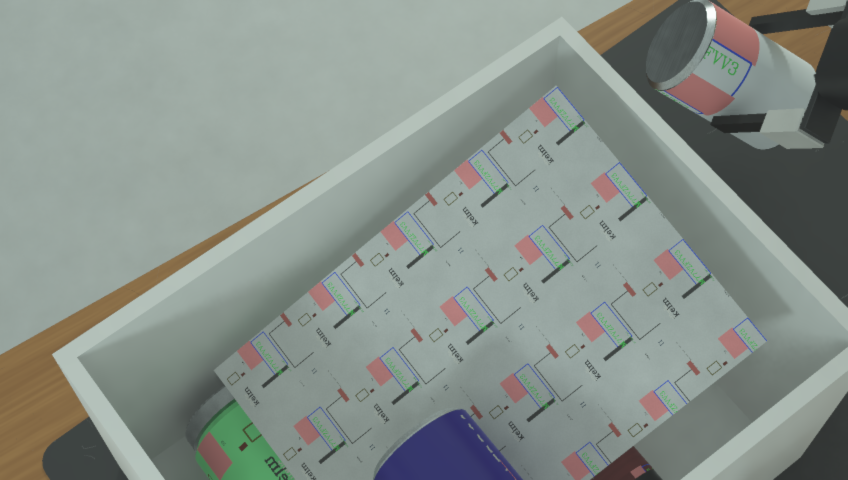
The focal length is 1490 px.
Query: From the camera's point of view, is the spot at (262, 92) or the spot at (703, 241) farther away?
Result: The spot at (262, 92)
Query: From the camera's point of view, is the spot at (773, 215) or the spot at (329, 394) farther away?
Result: The spot at (773, 215)
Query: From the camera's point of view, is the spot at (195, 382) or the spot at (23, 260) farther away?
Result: The spot at (23, 260)
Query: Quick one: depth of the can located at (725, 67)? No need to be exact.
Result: 1062 mm
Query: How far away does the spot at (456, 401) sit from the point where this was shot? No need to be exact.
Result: 969 mm
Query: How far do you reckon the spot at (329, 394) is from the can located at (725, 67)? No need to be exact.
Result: 365 mm
